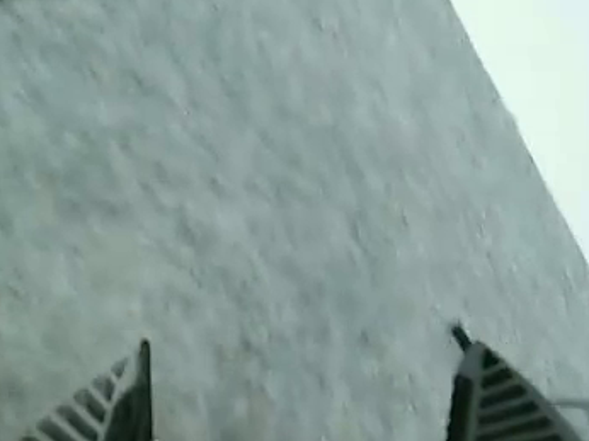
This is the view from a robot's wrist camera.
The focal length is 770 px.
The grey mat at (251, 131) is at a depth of 0.266 m.
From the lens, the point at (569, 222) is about 0.465 m away.
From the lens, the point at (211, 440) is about 0.213 m away.
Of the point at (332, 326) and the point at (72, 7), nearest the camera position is the point at (72, 7).
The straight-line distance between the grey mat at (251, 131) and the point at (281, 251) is 0.043 m.
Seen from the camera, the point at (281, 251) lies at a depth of 0.260 m.
